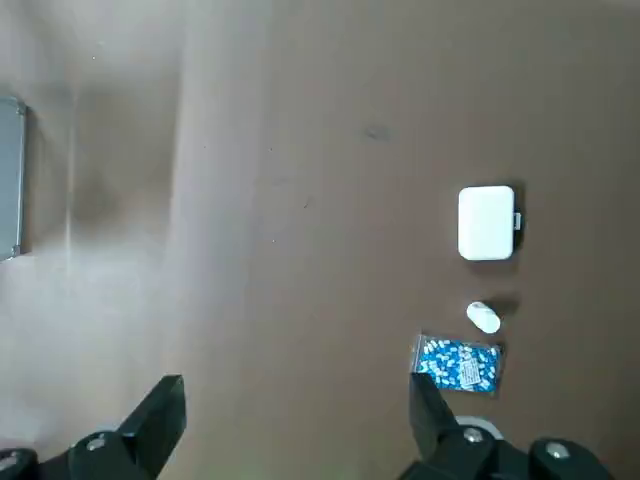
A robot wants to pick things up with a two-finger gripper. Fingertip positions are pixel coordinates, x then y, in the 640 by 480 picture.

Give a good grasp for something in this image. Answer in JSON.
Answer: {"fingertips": [[470, 327], [494, 303]]}

